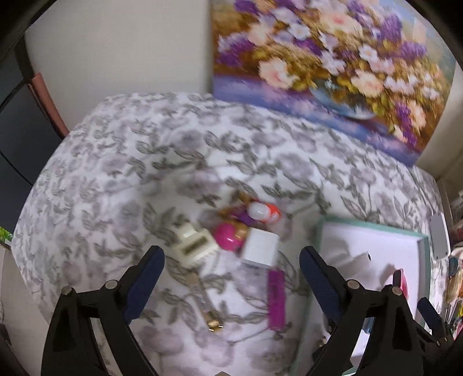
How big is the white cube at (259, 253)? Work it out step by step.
Real size ≈ 4.5 cm
Edge pixels: (256, 266), (265, 231)
Size in pixels = sqrt((265 - 256)^2 + (266 - 231)^2) = 36 px
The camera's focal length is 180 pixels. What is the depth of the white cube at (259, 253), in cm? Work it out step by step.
Distance = focal length * real size / size in pixels = 180 * 4.5 / 36 = 22.5 cm
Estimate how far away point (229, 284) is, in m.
0.21
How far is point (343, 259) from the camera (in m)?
0.21
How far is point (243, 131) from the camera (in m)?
0.34
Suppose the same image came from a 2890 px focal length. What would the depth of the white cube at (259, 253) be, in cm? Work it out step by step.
Distance = focal length * real size / size in pixels = 2890 * 4.5 / 36 = 361.2 cm
